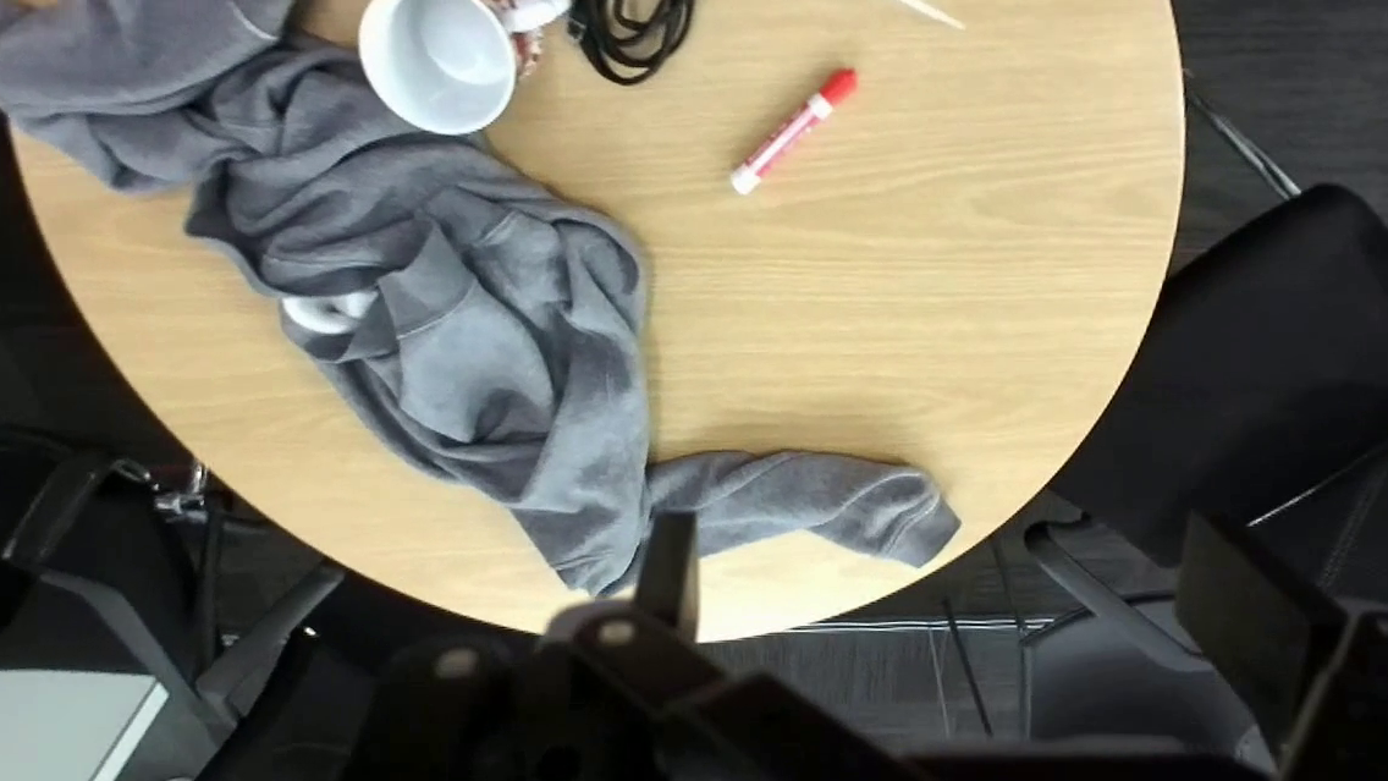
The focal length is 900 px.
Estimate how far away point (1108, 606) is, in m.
1.265
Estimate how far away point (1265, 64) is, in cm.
139.1
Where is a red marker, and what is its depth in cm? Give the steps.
Position in the image: (840, 87)
Opposite edges: (735, 189), (854, 72)
Span in pixels = sqrt((854 - 735)^2 + (189 - 72)^2) = 167 px
Real span: about 12.0 cm
Depth = focal length * real span / span in pixels = 900 * 12.0 / 167 = 64.7 cm
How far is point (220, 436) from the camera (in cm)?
85.0
